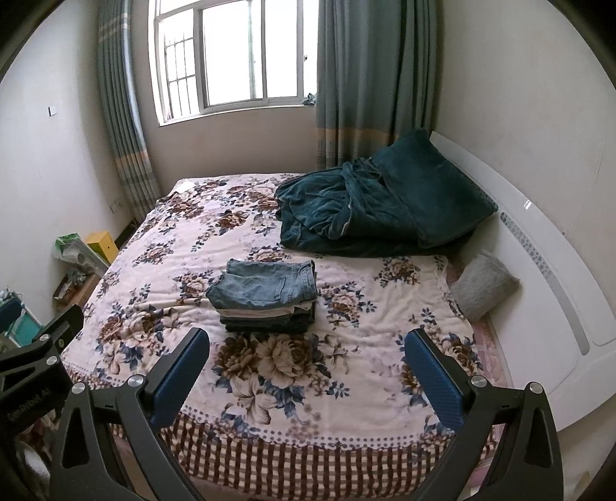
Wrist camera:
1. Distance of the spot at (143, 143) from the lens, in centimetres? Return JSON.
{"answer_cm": 156.6}
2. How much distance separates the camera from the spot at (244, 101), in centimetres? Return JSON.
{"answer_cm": 157.3}
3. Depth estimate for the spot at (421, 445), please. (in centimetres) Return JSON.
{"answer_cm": 46.1}
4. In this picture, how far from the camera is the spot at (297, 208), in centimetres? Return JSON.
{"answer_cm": 116.5}
